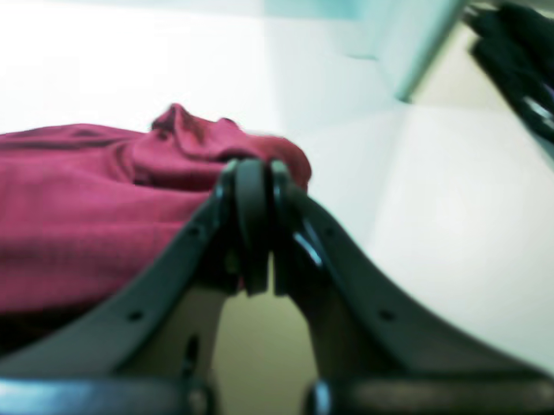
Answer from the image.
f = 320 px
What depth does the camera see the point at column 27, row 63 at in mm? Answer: 380 millimetres
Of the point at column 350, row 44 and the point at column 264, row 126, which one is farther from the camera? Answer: The point at column 350, row 44
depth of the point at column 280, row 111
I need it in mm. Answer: 389 millimetres
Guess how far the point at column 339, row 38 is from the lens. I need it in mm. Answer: 505 millimetres
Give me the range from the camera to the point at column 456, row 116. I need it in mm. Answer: 433 millimetres
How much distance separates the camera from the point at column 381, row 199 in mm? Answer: 335 millimetres
